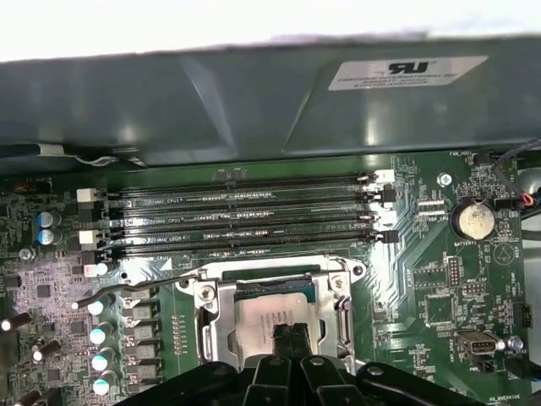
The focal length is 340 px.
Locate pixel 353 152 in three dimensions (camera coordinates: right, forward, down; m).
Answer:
(0.044, 0.176, -0.029)

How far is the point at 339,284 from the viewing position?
0.587ft

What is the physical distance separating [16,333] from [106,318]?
4.7 centimetres

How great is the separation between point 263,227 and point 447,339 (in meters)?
0.122

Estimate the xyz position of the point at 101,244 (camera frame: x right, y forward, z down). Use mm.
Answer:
(-85, 170, 19)

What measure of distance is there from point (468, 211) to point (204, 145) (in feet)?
0.474

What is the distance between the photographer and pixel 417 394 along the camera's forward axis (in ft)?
0.298

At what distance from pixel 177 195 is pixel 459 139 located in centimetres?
14.3

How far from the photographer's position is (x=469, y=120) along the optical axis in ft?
0.399

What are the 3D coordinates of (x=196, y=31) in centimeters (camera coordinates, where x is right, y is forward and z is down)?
(-1.3, 5.9, -3.1)

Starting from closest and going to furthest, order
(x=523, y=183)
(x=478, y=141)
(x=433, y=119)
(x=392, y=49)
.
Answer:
(x=392, y=49) < (x=433, y=119) < (x=478, y=141) < (x=523, y=183)

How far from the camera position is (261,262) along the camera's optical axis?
181 mm

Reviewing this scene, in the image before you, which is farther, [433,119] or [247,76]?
[433,119]

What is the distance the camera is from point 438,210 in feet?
0.613

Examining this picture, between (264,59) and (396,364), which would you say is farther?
(396,364)

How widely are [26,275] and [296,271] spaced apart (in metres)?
0.145

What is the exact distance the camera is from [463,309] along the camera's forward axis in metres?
0.188

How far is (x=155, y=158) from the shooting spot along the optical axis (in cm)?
16.8

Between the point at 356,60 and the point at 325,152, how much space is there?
0.107m

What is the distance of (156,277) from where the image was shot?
0.180m

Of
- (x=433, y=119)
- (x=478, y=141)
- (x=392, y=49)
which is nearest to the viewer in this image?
(x=392, y=49)

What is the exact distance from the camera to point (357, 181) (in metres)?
0.180

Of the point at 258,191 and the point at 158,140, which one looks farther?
the point at 258,191
